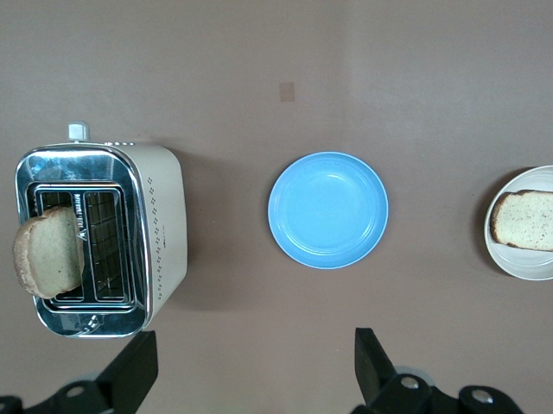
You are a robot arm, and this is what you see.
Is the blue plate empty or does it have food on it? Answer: It's empty
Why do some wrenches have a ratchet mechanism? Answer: A ratchet lets you keep turning a fastener one way without lifting the wrench off and repositioning it.
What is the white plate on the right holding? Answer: The white plate has a slice of bread on it.
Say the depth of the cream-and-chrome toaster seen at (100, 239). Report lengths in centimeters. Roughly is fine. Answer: 42
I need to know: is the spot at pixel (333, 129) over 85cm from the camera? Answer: no
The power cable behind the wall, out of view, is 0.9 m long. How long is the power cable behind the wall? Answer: 0.9 m
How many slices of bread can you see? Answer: Two
